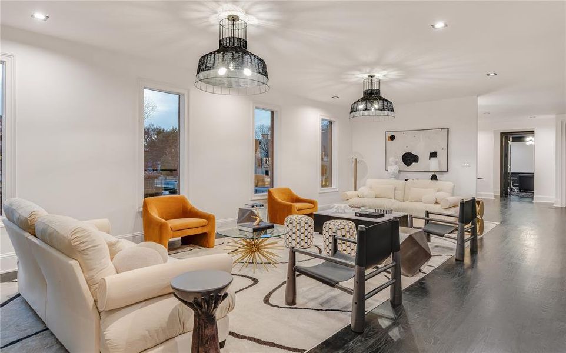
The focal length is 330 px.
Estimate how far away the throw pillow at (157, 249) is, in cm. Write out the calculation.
Endpoints: (140, 242), (167, 261)
True span ≈ 22.8 cm
Apparent span = √((167 - 140)² + (261 - 242)²) = 33 px
Depth = focal length · true span / apparent span = 330 · 22.8 / 33 = 228.0 cm
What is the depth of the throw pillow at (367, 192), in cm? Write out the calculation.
Endpoints: (357, 193), (375, 193)
True span ≈ 39.4 cm
Apparent span = 375 - 357 = 18 px
Depth = focal length · true span / apparent span = 330 · 39.4 / 18 = 722.3 cm
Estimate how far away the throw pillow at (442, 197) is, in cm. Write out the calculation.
Endpoints: (436, 202), (450, 193)
True span ≈ 33.3 cm
Apparent span = √((450 - 436)² + (202 - 193)²) = 17 px
Depth = focal length · true span / apparent span = 330 · 33.3 / 17 = 646.4 cm
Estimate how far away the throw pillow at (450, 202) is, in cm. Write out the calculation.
Endpoints: (439, 204), (461, 199)
True span ≈ 41.0 cm
Apparent span = √((461 - 439)² + (204 - 199)²) = 23 px
Depth = focal length · true span / apparent span = 330 · 41.0 / 23 = 588.3 cm
